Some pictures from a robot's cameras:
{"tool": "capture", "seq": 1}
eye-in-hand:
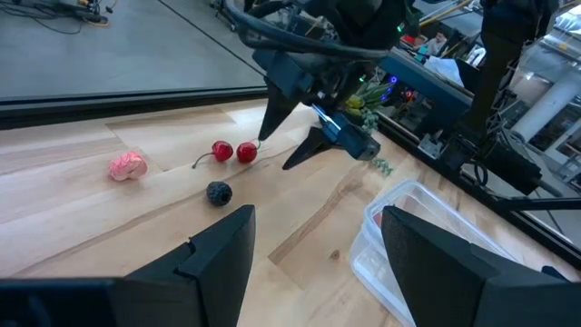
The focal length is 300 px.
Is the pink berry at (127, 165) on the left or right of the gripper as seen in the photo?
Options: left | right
left
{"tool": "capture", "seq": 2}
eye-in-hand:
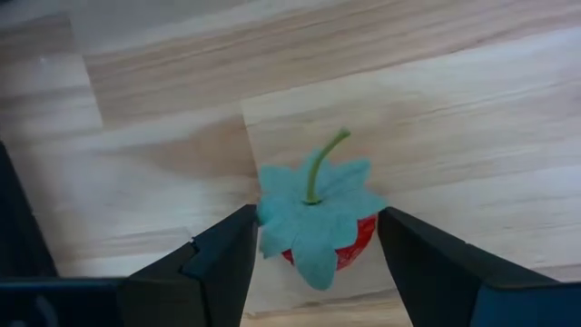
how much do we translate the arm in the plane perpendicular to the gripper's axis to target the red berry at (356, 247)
right 1.2 centimeters, down 0.8 centimeters
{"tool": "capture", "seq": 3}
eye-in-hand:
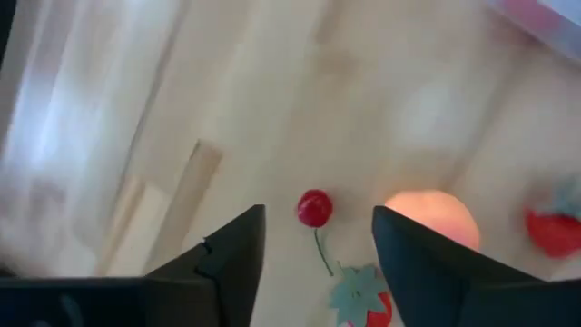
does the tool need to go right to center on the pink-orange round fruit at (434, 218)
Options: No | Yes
Yes
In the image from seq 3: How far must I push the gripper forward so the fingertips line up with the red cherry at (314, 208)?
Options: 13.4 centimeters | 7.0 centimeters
7.0 centimeters
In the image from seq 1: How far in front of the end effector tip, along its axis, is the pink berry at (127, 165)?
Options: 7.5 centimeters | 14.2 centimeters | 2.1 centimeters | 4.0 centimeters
14.2 centimeters
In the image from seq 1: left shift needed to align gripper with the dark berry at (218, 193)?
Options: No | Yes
Yes
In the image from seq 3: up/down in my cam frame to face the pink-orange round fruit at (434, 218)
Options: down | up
down
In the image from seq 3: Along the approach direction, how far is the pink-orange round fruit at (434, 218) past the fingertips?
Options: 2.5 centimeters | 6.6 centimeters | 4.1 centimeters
4.1 centimeters
